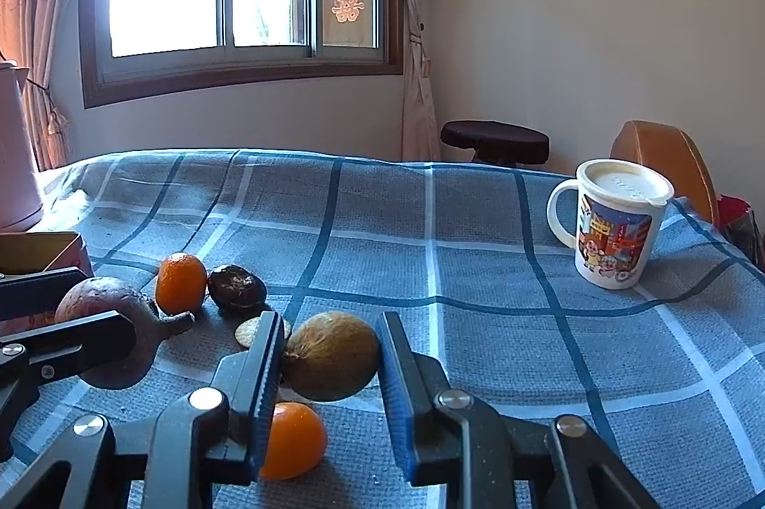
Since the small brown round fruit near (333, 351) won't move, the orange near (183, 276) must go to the right in the image to meet it.
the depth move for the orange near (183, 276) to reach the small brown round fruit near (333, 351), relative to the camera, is closer
